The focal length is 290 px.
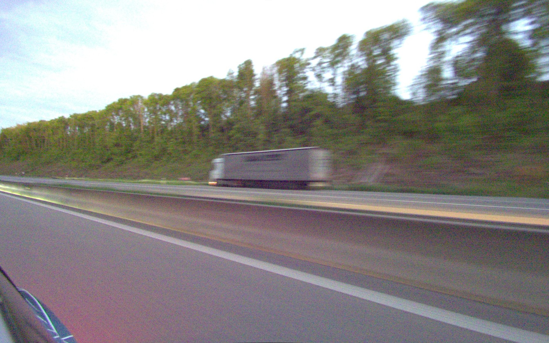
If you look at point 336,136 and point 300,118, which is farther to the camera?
point 300,118

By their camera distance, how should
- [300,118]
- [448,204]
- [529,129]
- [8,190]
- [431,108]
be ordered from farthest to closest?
[300,118] > [431,108] > [529,129] > [8,190] > [448,204]

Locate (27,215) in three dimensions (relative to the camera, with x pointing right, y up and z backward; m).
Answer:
(-9.12, -1.65, -10.73)

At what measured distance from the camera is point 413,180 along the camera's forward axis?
34.9 metres

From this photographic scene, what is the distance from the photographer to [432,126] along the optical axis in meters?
43.4

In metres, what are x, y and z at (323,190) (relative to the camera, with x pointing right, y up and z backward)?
(5.64, -2.03, -30.10)

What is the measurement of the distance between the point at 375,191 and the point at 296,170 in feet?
24.6

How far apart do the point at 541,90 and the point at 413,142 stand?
61.4ft

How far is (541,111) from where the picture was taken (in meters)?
39.7

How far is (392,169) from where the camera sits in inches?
1556

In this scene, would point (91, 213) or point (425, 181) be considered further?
point (425, 181)

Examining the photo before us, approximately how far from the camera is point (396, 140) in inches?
1729

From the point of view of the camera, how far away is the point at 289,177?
28677 millimetres

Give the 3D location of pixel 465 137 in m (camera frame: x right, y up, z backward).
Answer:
(26.76, 4.41, -38.98)

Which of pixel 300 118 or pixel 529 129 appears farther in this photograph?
pixel 300 118

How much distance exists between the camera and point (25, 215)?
10.7 metres

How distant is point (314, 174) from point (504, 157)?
23.2 meters

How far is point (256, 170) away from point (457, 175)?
911 inches

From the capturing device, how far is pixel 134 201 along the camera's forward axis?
30.5 feet

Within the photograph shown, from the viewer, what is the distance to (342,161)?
4227 cm

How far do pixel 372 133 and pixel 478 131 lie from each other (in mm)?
16453

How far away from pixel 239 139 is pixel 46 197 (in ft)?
164

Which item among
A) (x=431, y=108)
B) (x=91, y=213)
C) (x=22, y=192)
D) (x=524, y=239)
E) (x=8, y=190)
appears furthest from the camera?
(x=431, y=108)
